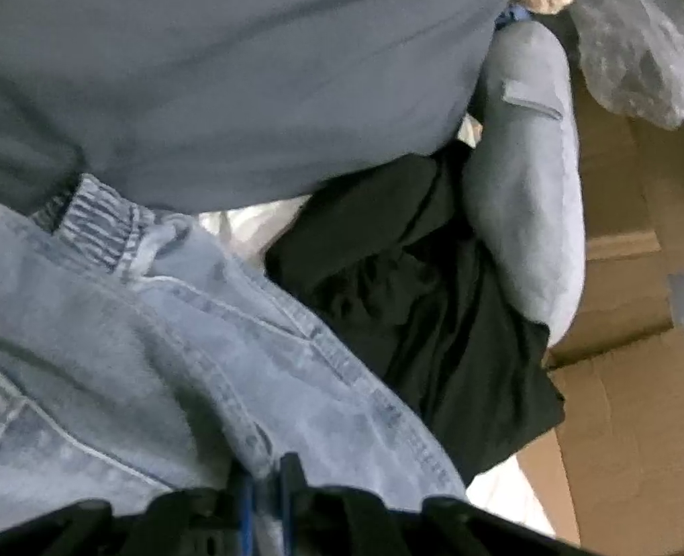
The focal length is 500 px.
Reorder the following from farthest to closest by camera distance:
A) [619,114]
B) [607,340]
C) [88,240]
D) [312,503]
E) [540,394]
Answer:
[607,340], [619,114], [540,394], [88,240], [312,503]

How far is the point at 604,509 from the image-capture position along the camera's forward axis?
60.4 cm

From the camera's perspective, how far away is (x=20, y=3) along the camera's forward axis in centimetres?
12.9

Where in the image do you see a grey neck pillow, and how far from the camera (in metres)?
(535, 172), 0.322 metres

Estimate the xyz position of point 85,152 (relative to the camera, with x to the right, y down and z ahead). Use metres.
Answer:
(-0.122, -0.065, 0.214)

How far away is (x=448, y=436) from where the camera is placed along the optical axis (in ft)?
1.147

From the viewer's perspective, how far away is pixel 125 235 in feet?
0.850

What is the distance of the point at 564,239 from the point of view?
0.332m

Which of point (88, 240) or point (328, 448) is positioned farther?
point (328, 448)

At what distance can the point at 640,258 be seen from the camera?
0.519 metres

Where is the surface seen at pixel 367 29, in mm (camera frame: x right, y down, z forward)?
(17, -130, 238)

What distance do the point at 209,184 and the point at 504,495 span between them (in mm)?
389

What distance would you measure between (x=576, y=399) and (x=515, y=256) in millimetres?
375

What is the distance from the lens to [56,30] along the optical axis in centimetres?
14.7

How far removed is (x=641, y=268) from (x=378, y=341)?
39.1 centimetres

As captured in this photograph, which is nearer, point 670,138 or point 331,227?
point 331,227

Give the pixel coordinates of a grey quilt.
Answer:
(132,24)

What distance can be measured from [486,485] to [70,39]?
0.459 metres

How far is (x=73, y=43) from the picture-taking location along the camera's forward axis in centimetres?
15.6
